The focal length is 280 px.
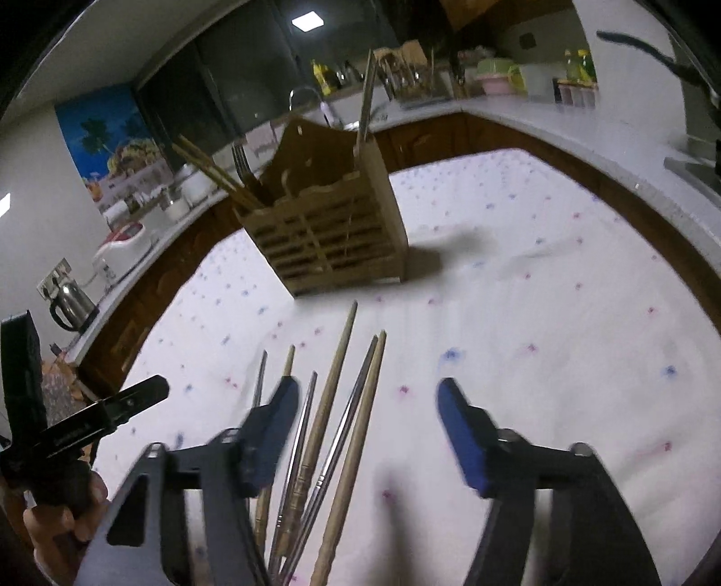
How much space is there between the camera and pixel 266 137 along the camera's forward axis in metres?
1.52

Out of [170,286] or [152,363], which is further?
[170,286]

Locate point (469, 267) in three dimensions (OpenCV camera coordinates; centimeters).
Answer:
(10.0, -4.1, 25.4)

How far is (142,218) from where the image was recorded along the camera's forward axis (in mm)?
1317

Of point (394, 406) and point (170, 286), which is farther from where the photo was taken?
point (170, 286)

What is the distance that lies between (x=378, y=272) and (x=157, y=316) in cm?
115.2

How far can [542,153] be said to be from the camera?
0.44 m

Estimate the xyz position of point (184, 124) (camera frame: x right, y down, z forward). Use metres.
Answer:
(-1.509, -1.530, 1.533)

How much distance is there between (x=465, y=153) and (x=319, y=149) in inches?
43.87

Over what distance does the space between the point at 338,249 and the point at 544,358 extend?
204 mm

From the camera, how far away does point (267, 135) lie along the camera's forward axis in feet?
4.93

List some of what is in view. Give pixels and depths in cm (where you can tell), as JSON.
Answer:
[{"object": "rice cooker", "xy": [126, 246]}, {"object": "slatted wooden utensil holder", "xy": [329, 230], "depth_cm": 25.0}, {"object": "kettle", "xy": [70, 302]}]

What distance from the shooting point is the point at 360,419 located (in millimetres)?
183

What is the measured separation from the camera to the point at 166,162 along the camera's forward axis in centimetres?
165.9

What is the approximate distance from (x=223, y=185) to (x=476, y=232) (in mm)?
278

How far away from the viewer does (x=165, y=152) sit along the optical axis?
1620mm

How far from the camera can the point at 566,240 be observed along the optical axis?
0.22 metres

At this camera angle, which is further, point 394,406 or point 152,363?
point 152,363
